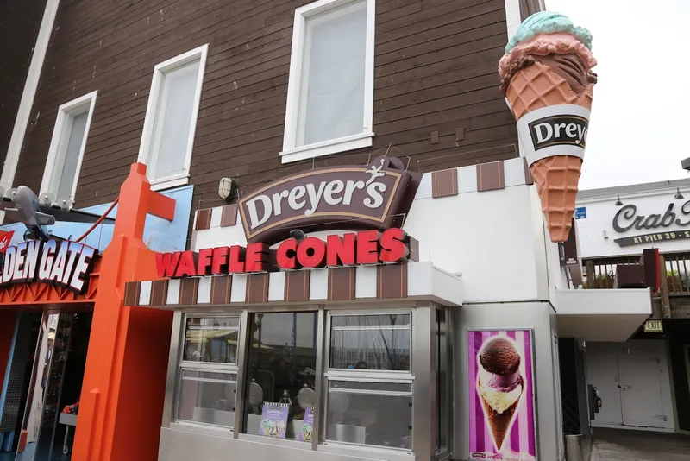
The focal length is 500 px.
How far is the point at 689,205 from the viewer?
1578 cm

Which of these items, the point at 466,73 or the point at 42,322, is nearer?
the point at 466,73

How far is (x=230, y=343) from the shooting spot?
6.49m

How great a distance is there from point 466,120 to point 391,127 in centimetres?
105

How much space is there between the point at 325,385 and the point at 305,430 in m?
0.58

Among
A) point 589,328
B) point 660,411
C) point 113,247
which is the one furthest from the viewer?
point 660,411

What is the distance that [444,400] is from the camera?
523 cm

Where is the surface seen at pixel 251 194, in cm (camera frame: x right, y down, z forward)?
(-135, -52, 717)

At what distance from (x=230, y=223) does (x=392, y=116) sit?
2903mm

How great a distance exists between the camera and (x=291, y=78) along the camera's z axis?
315 inches

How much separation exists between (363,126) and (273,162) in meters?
1.60

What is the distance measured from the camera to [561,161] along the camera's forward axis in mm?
4762

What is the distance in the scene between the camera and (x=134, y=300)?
22.2 feet

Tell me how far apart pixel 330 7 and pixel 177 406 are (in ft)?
21.1

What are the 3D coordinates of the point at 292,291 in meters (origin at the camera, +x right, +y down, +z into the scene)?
(-0.58, 0.67, 5.50)

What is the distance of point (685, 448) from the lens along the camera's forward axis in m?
13.0

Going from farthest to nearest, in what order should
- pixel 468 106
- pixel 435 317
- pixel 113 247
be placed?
pixel 113 247, pixel 468 106, pixel 435 317

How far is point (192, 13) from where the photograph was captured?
9828 millimetres

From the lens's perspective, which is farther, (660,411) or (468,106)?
(660,411)

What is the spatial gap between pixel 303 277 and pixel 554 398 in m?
2.87

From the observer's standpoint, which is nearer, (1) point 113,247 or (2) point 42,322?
(1) point 113,247

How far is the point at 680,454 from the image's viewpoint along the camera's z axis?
12.0 m

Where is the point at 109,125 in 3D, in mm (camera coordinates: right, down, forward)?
(-4937, -2201, 10438)
